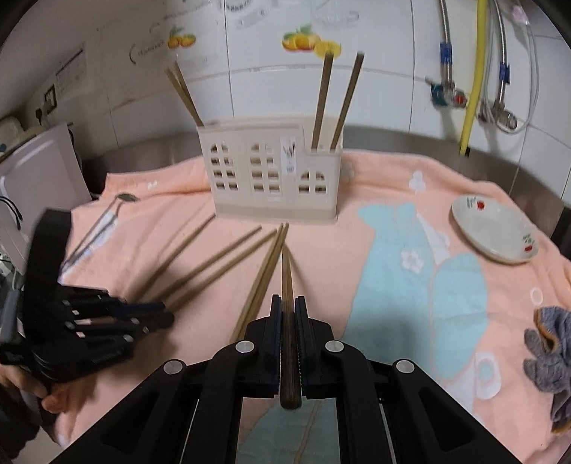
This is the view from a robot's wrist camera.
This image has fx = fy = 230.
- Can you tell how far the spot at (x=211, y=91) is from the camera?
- Around 36.2 cm.
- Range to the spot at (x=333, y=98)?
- Maybe 35.0 cm.
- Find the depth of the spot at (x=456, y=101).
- It's 24.4 cm away.
